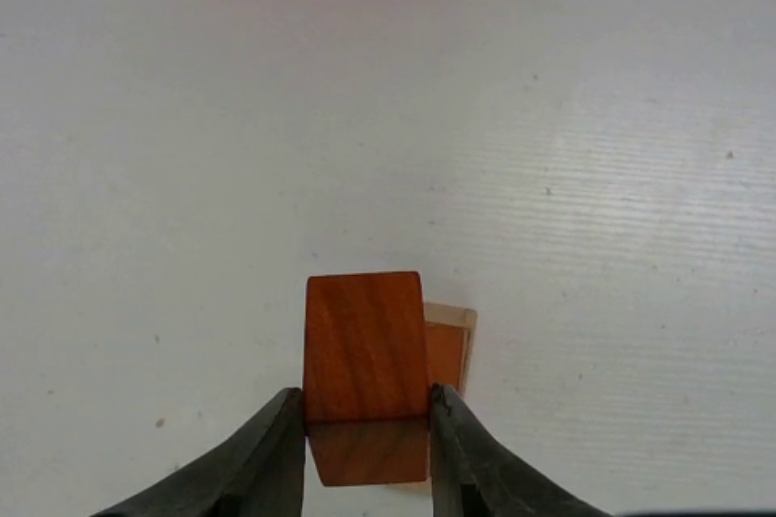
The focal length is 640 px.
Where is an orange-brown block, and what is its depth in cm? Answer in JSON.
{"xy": [364, 382], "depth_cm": 14.9}
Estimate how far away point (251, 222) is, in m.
0.34
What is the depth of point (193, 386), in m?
0.35
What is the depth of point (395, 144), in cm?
33.3
